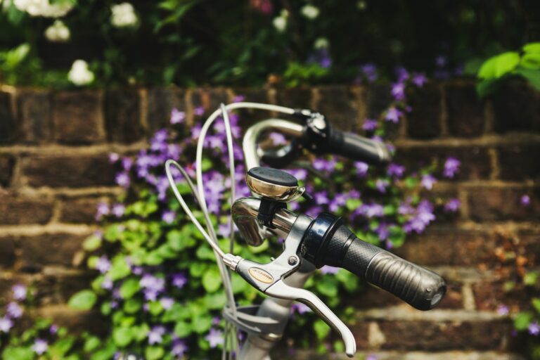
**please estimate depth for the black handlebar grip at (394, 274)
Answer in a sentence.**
The distance from the camera to the black handlebar grip at (394, 274) is 41.7 centimeters.

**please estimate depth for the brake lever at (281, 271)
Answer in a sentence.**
The distance from the camera to the brake lever at (281, 271) is 43.1 centimeters.

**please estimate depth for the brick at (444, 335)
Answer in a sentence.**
The distance from the camera to the brick at (444, 335) is 83.4 centimeters.

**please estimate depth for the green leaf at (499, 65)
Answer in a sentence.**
The distance from the camera to the green leaf at (499, 65) is 67.3 centimeters.

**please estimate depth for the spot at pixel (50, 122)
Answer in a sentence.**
The distance from the camera to the spot at pixel (50, 122) is 82.1 centimeters.

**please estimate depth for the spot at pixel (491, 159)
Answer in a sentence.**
The distance from the camera to the spot at pixel (491, 159) is 81.2 centimeters.

